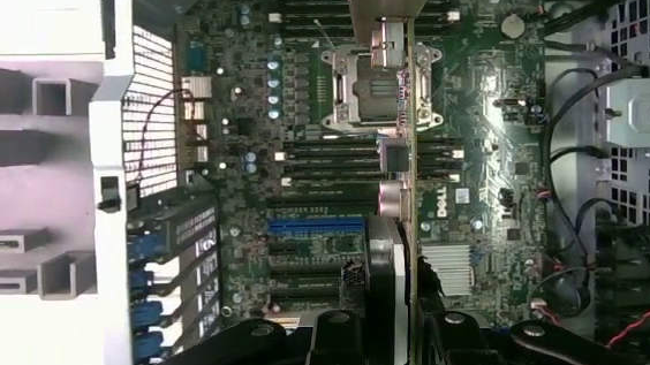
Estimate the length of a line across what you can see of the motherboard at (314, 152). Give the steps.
True span: about 29.9 cm
Edge pixels: (187, 152), (539, 154)
Span in pixels = sqrt((539 - 187)^2 + (154 - 152)^2) = 352 px
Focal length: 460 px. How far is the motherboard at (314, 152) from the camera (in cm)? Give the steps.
Depth = focal length * true span / span in pixels = 460 * 29.9 / 352 = 39.1 cm
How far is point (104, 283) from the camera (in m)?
0.240
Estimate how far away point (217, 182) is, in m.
0.388
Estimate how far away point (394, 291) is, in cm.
13.3
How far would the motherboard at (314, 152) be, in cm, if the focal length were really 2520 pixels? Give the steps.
Depth = focal length * true span / span in pixels = 2520 * 29.9 / 352 = 214.1 cm
